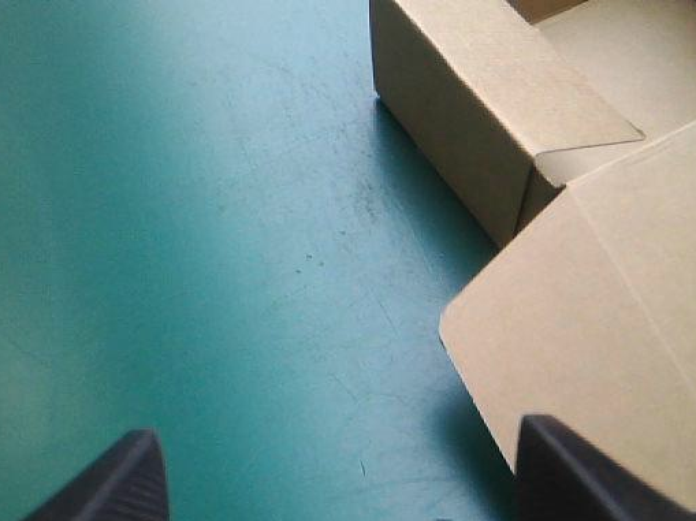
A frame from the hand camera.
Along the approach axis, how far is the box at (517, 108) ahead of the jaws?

266 millimetres.

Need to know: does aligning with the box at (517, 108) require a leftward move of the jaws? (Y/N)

N.

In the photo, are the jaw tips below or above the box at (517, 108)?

Below.

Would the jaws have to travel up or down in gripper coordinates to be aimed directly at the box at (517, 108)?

Up.

